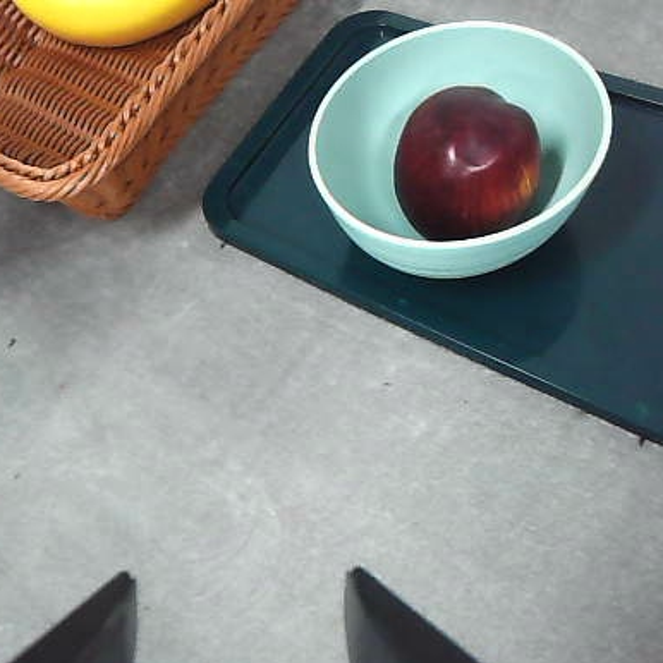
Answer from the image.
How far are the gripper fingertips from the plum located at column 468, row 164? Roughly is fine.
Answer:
About 0.25 m
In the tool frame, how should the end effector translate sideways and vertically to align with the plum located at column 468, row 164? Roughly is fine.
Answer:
Right 0.09 m and up 0.05 m
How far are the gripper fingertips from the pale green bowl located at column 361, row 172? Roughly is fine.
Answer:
About 0.28 m
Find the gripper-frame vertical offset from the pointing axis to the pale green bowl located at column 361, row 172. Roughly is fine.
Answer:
Up 0.04 m
